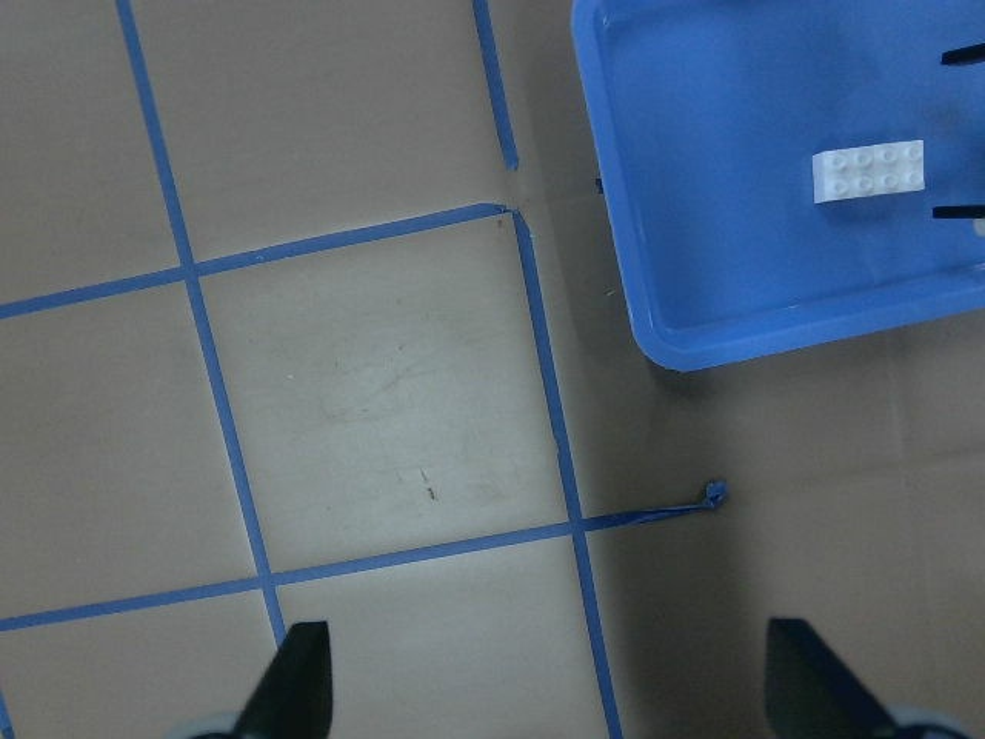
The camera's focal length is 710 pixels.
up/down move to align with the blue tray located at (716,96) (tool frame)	Up: 0.206 meters.
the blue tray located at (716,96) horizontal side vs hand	Right.
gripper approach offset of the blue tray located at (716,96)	0.348 meters.
